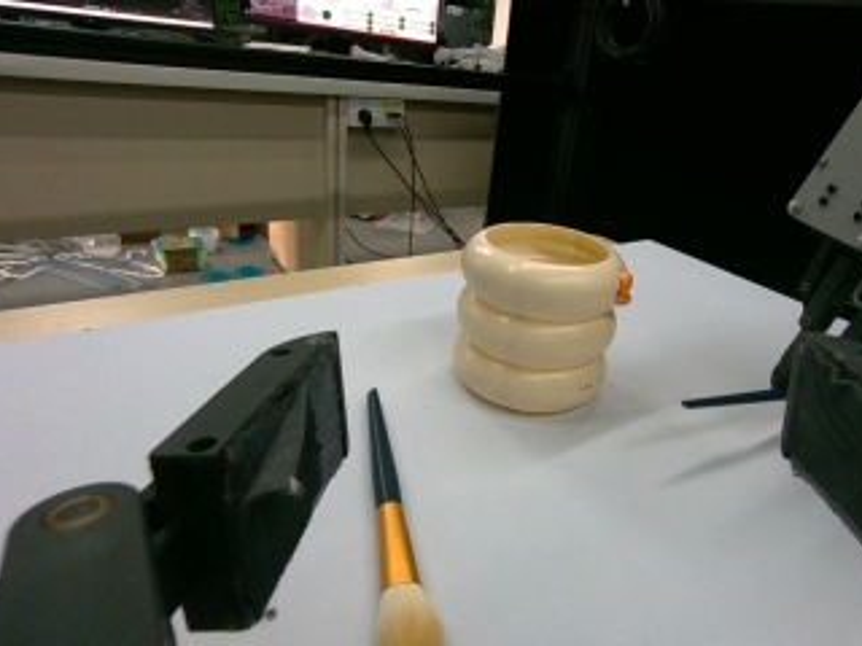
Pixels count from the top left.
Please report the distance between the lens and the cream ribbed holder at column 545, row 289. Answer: Around 326 millimeters.
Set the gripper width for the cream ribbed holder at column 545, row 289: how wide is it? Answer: Somewhere near 96 millimeters.
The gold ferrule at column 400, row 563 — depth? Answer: Close to 244 millimeters.
